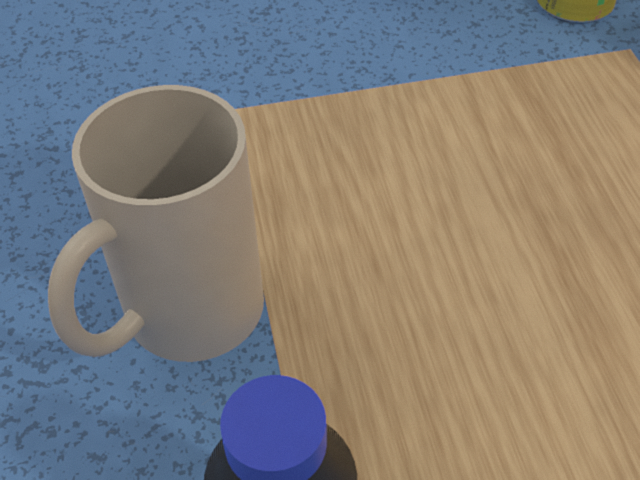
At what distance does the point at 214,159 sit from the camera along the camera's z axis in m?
0.386

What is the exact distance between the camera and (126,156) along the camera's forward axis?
0.377 metres

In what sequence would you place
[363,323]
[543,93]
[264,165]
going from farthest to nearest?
1. [543,93]
2. [264,165]
3. [363,323]

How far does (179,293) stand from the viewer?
0.361 m

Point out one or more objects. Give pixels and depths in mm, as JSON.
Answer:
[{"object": "mug", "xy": [165, 243], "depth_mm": 335}]

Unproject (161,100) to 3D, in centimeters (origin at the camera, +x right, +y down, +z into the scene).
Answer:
(-6.8, -6.0, 36.4)

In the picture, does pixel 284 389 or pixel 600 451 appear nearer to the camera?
pixel 284 389

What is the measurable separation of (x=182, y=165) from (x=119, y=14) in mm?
235

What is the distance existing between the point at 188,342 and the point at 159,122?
0.101m

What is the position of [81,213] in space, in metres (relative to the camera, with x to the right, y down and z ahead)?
(-0.131, -0.015, 0.465)

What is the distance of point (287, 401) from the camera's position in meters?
0.243

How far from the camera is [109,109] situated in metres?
0.354

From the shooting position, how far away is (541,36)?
559mm

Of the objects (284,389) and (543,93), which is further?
(543,93)

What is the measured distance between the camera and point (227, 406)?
242 millimetres

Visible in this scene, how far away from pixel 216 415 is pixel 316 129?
7.64 inches

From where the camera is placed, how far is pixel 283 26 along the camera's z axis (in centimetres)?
57.0

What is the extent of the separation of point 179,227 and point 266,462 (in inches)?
4.92
